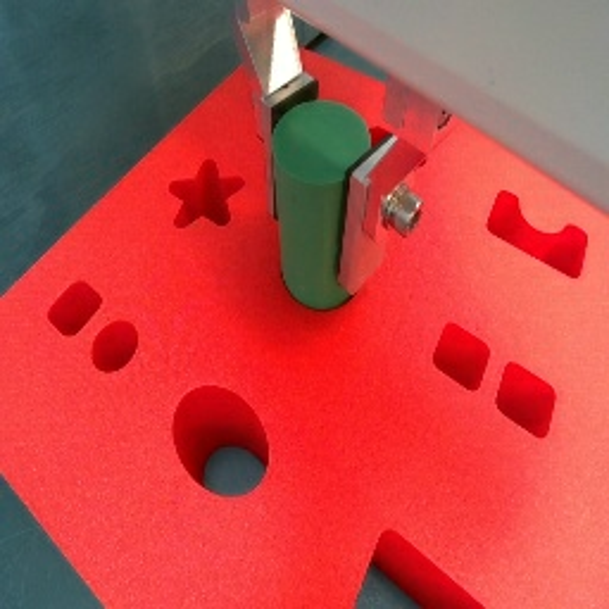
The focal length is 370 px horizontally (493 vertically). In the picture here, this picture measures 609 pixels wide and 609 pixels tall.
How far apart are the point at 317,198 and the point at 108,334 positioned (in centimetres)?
9.7

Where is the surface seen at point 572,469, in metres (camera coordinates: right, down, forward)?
(0.092, 0.041, 0.124)

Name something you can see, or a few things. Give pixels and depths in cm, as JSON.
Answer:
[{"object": "star", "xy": [208, 191], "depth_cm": 19.8}, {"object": "board", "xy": [286, 453], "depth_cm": 12.7}]

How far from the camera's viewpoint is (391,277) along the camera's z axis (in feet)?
0.53

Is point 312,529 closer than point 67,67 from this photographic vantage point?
Yes

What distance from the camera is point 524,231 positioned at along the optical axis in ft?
0.58

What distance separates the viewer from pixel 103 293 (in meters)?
0.16

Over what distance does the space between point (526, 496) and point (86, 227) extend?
196 millimetres

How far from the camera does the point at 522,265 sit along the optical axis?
162 mm

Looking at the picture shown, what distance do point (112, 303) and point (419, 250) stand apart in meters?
0.13

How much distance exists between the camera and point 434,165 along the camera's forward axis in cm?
19.2

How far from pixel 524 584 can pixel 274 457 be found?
8.1 centimetres

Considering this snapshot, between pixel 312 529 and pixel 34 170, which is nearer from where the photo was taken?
pixel 312 529

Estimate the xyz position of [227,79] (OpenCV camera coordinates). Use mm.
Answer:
(-43, -104, 225)

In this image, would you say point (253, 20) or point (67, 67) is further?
point (67, 67)

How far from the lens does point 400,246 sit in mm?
167

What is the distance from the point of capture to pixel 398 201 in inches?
4.32

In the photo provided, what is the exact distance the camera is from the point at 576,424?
0.429 feet
